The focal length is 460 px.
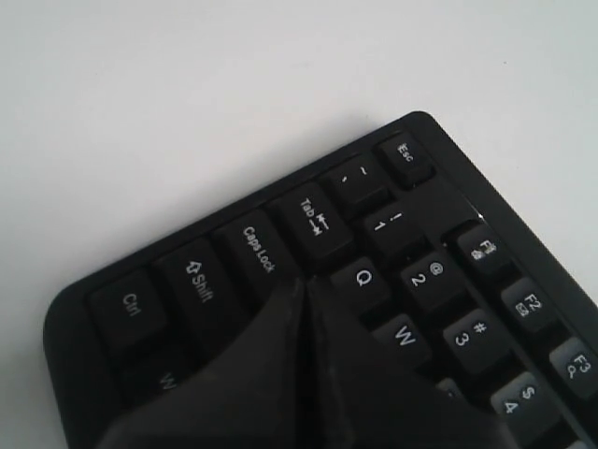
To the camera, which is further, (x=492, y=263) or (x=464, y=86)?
(x=464, y=86)

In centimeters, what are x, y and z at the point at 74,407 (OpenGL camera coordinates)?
(-5.8, -5.2, -12.0)

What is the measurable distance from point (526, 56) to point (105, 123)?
17.5 cm

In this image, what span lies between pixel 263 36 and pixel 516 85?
107 millimetres

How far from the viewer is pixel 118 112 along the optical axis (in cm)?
17.3

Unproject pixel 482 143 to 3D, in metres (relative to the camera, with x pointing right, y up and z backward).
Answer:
(0.071, 0.024, -0.179)

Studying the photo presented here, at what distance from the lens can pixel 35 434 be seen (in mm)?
126

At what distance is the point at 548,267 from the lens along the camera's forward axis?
13.6 centimetres

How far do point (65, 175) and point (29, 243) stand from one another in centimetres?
2.6

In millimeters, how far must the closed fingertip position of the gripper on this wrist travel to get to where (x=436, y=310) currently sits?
38

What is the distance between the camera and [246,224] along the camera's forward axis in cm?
13.7

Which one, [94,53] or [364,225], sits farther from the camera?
[94,53]

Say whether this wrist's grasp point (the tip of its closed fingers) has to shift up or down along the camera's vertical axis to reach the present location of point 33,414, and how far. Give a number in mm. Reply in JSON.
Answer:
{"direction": "down", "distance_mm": 24}

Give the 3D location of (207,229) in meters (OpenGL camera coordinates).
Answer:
(-0.027, -0.007, -0.139)

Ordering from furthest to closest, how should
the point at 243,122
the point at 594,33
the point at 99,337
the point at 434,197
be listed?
the point at 594,33 > the point at 243,122 > the point at 434,197 > the point at 99,337

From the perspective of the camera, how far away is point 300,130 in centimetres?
17.5

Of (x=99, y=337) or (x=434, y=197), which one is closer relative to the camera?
(x=99, y=337)

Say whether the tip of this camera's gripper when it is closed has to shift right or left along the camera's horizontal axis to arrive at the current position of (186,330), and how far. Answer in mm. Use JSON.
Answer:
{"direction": "left", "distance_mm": 32}

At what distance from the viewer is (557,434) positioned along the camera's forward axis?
115mm

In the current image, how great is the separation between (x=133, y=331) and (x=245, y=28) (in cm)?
13.2

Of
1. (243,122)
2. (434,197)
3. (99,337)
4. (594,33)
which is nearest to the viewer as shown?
(99,337)

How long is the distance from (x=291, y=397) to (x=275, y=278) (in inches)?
2.66

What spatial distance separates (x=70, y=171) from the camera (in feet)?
0.53

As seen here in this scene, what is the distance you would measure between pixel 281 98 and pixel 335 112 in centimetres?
2.2

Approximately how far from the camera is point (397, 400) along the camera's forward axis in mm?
61

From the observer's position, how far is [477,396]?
11.9cm

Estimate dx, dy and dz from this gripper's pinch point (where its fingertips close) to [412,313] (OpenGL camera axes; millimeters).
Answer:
(30, 4, -8)
